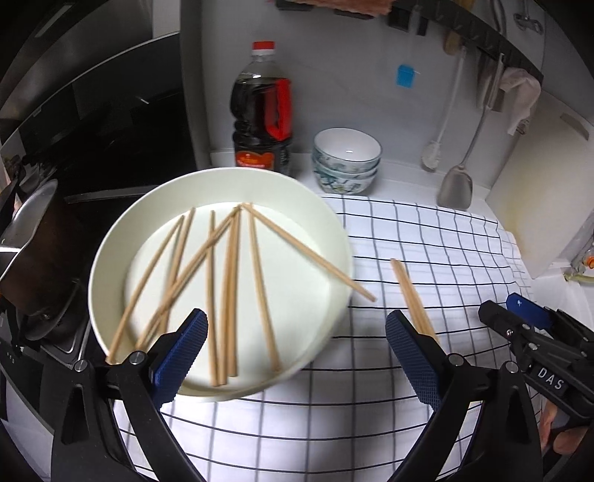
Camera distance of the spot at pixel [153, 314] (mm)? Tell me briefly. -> Roughly 213 mm.
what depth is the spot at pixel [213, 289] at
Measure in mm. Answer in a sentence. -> Its depth is about 242 mm.
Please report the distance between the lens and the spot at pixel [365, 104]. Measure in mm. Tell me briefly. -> Somewhere near 352 mm.
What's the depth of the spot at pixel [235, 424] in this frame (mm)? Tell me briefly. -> Approximately 169 mm.
